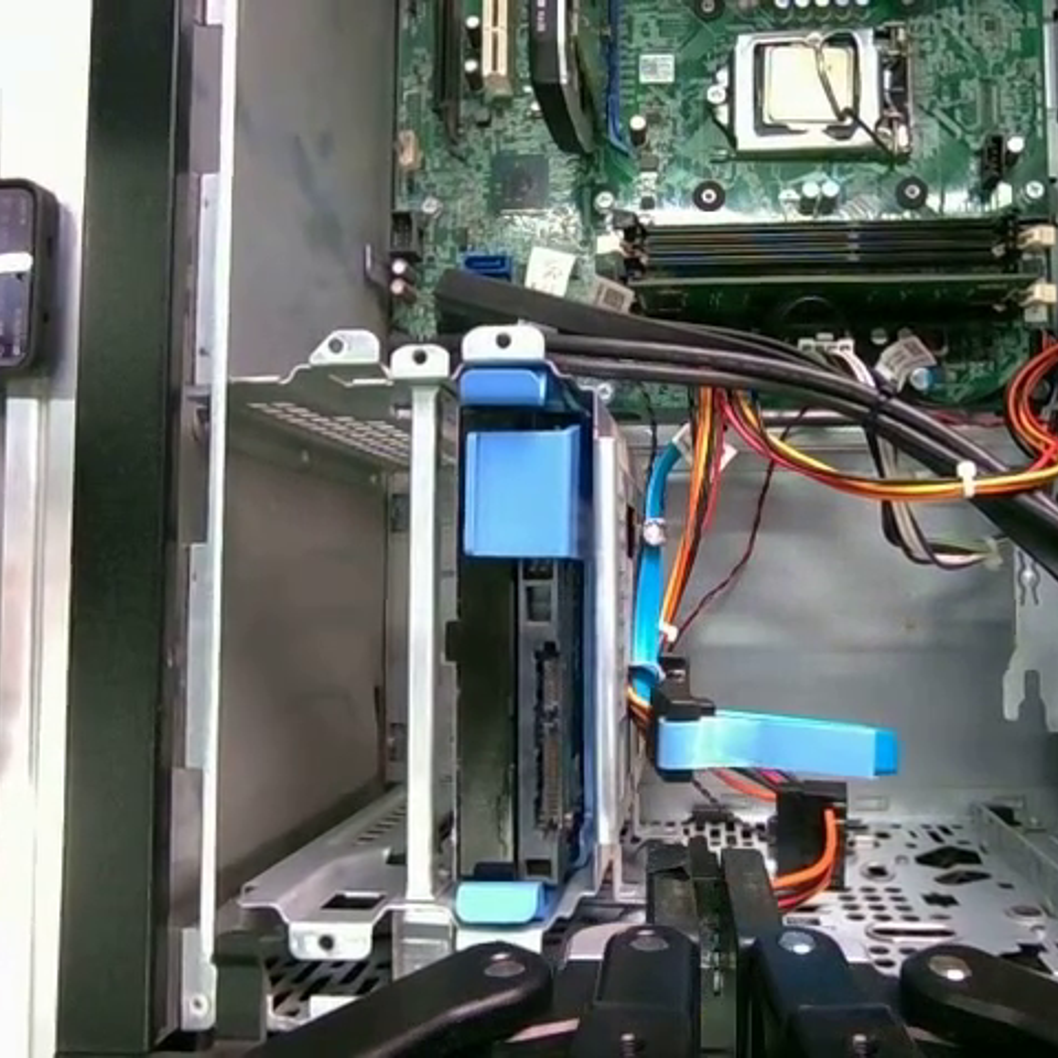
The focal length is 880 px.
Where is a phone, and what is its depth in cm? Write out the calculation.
Pixel: (1, 219)
Opposite edges: (3, 181), (3, 375)
Size in the image = 375 - 181 = 194 px
True size ≈ 7.7 cm
Distance from the camera = focal length × true size / size in the image = 880 × 7.7 / 194 = 34.9 cm
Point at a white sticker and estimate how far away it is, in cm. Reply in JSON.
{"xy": [657, 67], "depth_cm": 32.7}
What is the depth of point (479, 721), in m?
0.18
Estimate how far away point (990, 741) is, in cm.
32.3
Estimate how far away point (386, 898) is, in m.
0.19
